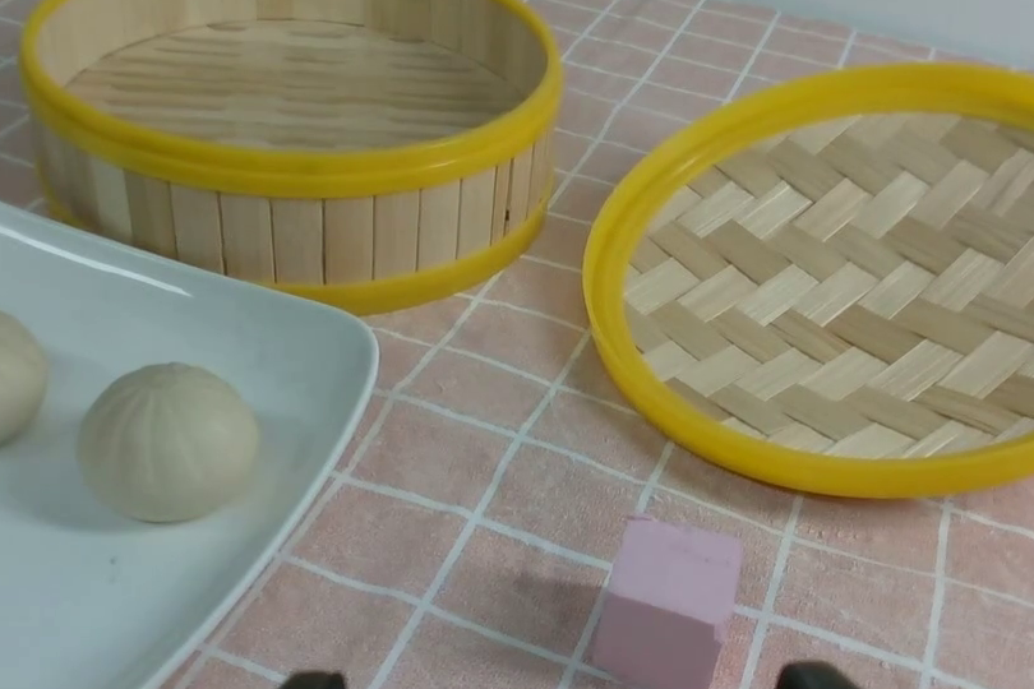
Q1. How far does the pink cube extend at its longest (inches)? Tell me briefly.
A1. Best guess, 1.9 inches.

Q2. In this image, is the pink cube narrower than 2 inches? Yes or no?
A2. Yes.

